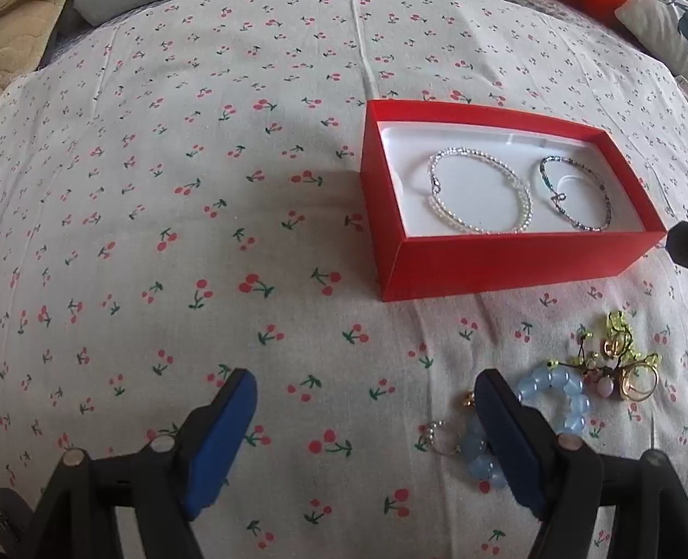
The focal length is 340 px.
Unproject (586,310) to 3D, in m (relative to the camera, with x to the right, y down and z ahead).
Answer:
(0.146, 0.018, 0.166)

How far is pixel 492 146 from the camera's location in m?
0.18

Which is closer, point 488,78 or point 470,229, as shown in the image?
point 470,229

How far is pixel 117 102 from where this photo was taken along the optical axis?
0.25 m

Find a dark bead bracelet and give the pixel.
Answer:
(577, 193)

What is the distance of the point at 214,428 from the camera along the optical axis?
7.8cm

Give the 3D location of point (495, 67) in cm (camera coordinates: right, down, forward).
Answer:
(14.8, -21.5, 26.8)

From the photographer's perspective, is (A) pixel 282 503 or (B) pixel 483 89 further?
(B) pixel 483 89

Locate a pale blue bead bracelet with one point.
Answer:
(560,387)

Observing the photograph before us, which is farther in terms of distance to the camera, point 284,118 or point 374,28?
point 374,28

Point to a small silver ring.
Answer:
(439,439)

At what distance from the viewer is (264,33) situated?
0.27m

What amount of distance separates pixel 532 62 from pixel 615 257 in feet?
0.93

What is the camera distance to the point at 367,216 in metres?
0.19

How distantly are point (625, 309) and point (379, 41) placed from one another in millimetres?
319

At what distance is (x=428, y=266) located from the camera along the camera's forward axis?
5.48 inches

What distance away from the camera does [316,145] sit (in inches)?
8.34

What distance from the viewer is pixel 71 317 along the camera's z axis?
0.16 meters

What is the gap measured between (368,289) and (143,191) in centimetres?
16.6

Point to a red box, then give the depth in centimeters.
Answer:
[489,271], 15.0 centimeters

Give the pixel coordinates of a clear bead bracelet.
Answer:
(480, 191)

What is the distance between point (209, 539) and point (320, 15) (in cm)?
43.1
